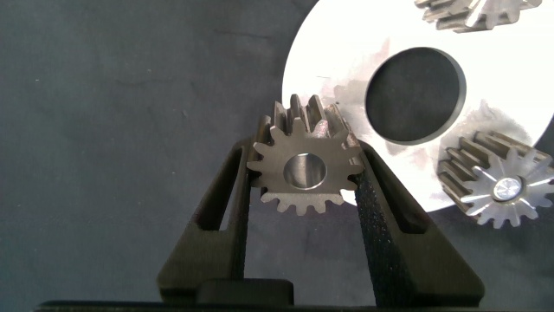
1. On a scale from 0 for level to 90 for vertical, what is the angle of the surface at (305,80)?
0 degrees
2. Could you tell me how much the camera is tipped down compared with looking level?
68 degrees
